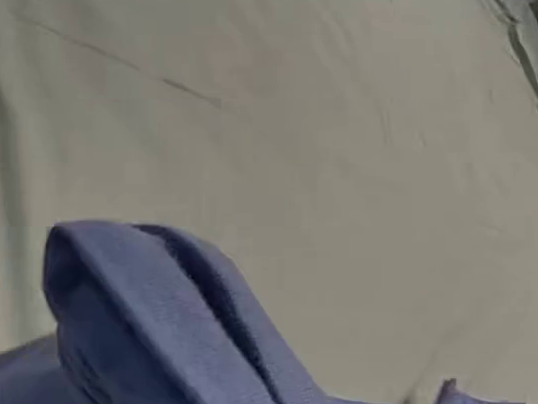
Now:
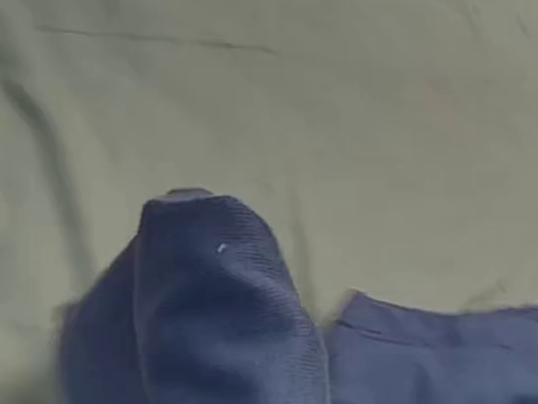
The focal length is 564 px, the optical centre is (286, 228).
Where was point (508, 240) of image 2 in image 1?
[384, 325]
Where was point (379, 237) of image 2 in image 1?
[281, 300]
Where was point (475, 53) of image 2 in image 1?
[382, 153]
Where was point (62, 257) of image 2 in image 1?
out of view
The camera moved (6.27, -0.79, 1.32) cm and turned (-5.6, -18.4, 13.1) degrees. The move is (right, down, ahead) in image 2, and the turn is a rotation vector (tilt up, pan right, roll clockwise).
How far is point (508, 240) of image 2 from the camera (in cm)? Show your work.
Match in image 1: (384, 325)
Lens distortion: too large to triangulate
Estimated depth ≈ 36.4 cm
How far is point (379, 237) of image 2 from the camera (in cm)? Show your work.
Match in image 1: (281, 300)
Lens distortion: small
Without the rotation = (281, 300) rotated by (5.6, 18.4, -13.1) degrees = (477, 225)
Parallax in x = 477 - 379 = 98 px
Pixels from centre = 477 - 286 = 191 px
Depth = (focal length · move right - pixels from centre · move ahead) / parallax = (564 · 6.27 - 191 · 1.32) / 98 = (3536.28 - 252.12) / 98 = 3284.16 / 98 = 33.5 cm
